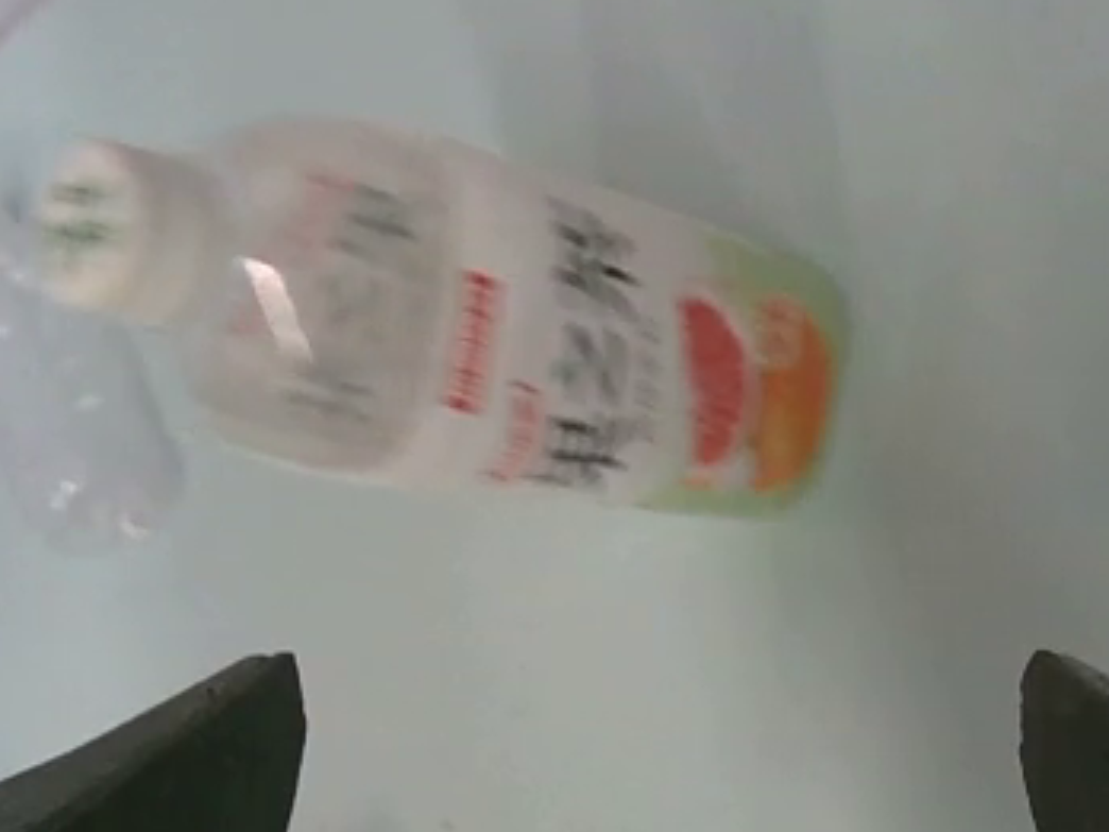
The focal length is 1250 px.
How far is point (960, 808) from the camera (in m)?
0.35
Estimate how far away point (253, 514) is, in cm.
53.4
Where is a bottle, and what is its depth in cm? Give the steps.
Location: (403, 307)
Opposite edges: (402, 483), (469, 149)
Size in the image = √((469 - 402)² + (483 - 149)²) = 341 px
True size ≈ 6.8 cm
Distance = focal length · true size / size in the image = 1250 · 6.8 / 341 = 24.9 cm
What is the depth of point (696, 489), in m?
0.33
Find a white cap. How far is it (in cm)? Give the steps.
Location: (132, 227)
Opposite edges: (41, 210), (226, 257)
Size in the image = √((226 - 41)² + (257 - 210)²) = 191 px
True size ≈ 3.2 cm
Distance = focal length · true size / size in the image = 1250 · 3.2 / 191 = 20.9 cm
